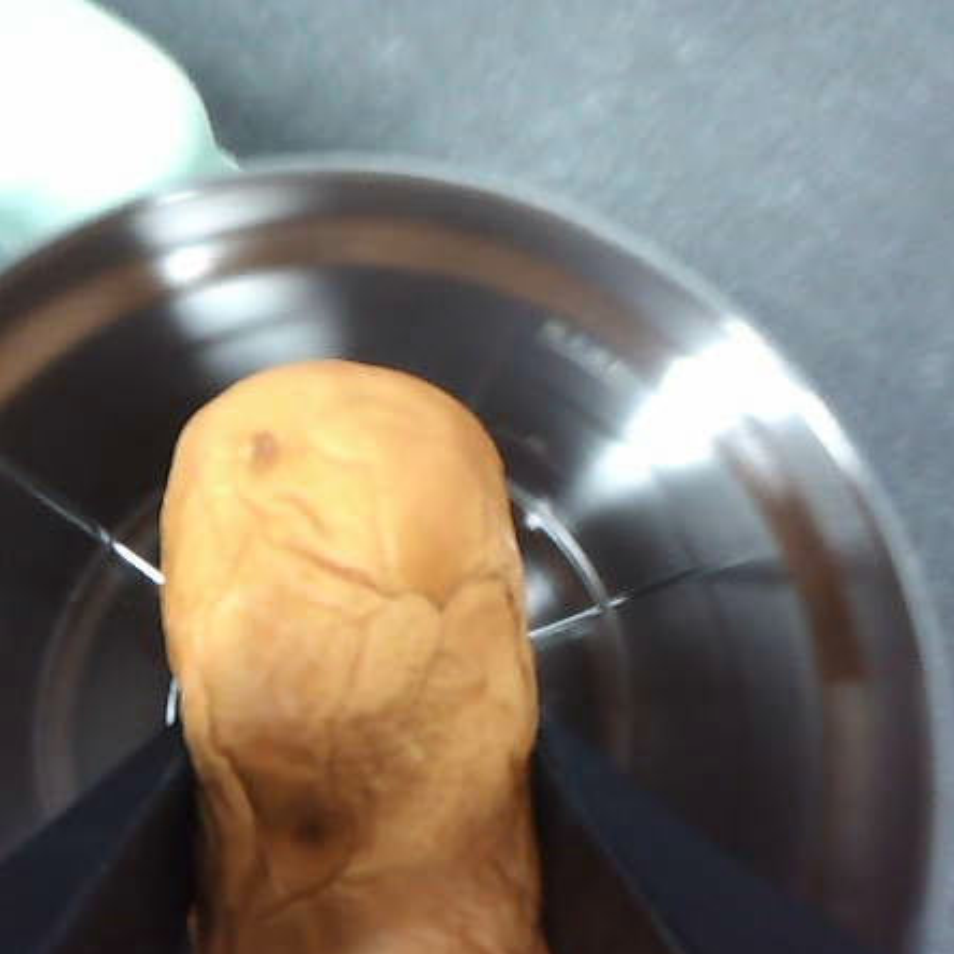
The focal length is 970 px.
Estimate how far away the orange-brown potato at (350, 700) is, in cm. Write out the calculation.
Actual size ≈ 4.2 cm
Edges: (179, 713), (539, 686)
Size in pixels = √((539 − 179)² + (713 − 686)²) = 361 px
Depth = focal length × actual size ÷ size in pixels = 970 × 4.2 ÷ 361 = 11.3 cm
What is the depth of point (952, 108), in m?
0.32
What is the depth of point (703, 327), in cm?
13.7
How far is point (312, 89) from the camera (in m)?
0.31
